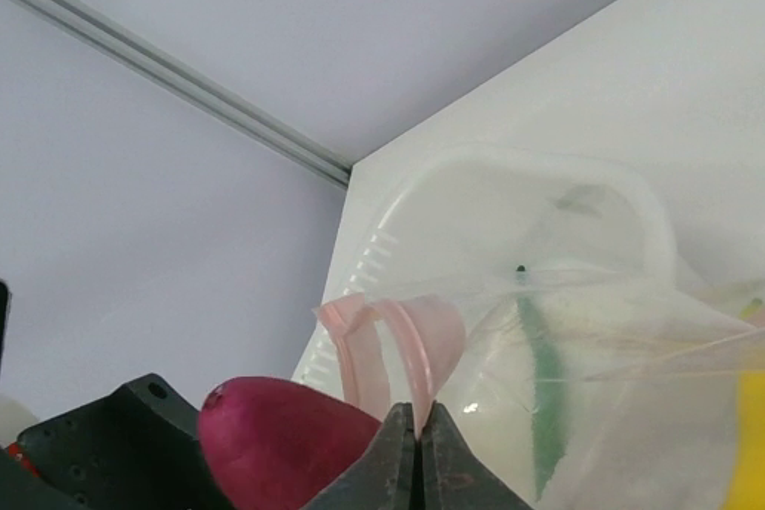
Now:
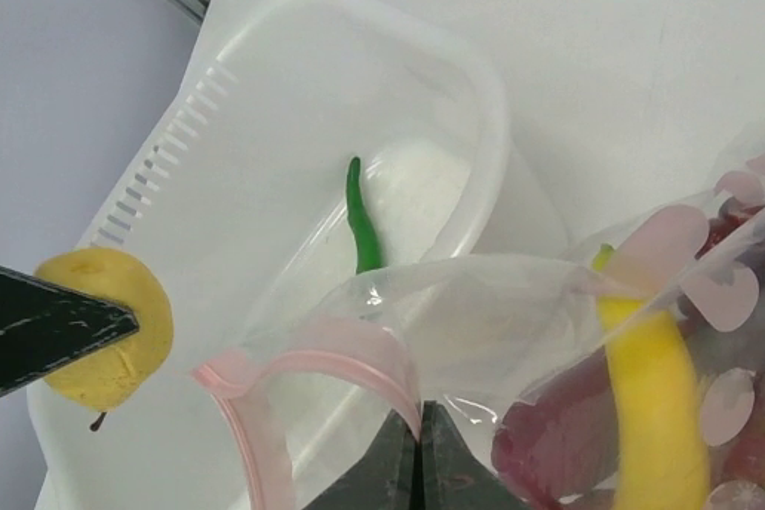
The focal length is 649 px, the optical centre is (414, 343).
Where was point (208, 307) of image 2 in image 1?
hidden
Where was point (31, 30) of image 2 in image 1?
[218, 224]
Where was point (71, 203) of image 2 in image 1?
[257, 360]
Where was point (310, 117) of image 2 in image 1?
[462, 260]
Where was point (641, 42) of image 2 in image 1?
[764, 142]
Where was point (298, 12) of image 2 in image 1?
[446, 178]
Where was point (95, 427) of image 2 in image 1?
out of view
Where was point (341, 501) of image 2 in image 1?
on the gripper
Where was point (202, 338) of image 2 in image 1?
hidden
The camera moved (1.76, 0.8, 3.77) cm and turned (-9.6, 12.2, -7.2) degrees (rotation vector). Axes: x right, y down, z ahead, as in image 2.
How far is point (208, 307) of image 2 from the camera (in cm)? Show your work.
Same point in image 1: hidden, so can't triangulate
Depth by eye ≈ 54.1 cm
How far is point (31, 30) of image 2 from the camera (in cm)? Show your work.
Same point in image 1: (218, 224)
Lens distortion: small
Without the rotation = (218, 224) rotated by (9.6, -12.2, 7.2) degrees = (66, 52)
Parallax in x = 66 − 31 = 35 px
Pixels from centre = 66 − 414 = -348 px
Depth = (focal length × move right − pixels from centre × move ahead) / parallax = (649 × 1.76 − (-348) × 3.77) / 35 = (1142.24 − (-1311.96)) / 35 = 2454.2 / 35 = 70.1 cm
